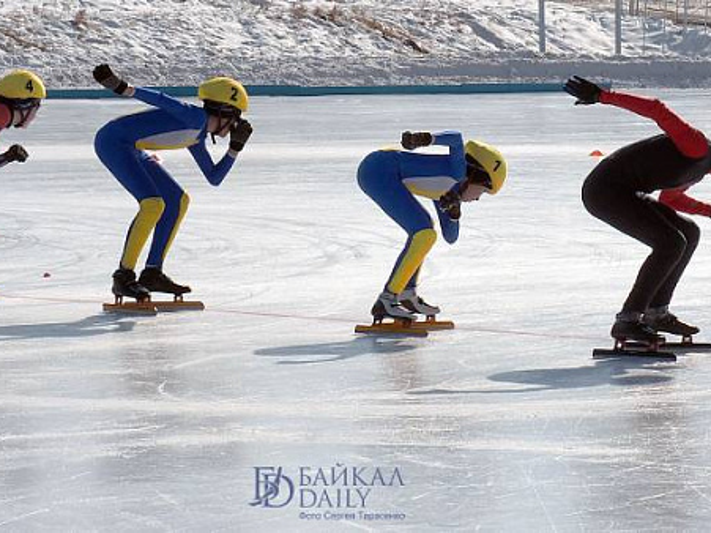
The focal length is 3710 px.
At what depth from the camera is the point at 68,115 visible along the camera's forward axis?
177 feet

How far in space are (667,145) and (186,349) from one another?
2.09m

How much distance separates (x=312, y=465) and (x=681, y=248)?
4497mm

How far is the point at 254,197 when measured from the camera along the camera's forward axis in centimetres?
2818

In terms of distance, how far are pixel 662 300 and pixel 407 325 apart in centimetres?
131

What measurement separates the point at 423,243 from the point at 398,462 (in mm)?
5502

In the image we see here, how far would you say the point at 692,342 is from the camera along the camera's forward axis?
47.8 ft

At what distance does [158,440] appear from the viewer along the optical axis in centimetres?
1078

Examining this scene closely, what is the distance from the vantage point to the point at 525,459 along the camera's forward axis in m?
10.2

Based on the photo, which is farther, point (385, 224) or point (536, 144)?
point (536, 144)

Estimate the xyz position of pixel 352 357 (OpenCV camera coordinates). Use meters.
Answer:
(-0.01, 0.35, 14.30)

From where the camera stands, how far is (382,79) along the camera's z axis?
77569 millimetres

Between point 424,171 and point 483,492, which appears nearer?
point 483,492

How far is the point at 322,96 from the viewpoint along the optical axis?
70810 mm

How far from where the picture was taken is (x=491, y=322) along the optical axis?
16099 millimetres

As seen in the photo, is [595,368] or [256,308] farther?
[256,308]

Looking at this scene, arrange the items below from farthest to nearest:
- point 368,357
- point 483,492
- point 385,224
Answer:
point 385,224, point 368,357, point 483,492

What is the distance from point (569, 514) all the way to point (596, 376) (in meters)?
4.48

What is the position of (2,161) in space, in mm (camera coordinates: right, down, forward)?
(-1759, -522, 18471)

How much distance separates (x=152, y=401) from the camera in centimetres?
1223

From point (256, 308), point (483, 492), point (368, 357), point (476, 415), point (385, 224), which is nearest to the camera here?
point (483, 492)

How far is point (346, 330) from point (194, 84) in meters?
59.2

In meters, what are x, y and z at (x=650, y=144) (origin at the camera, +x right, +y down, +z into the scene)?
(1.14, -0.47, 14.31)
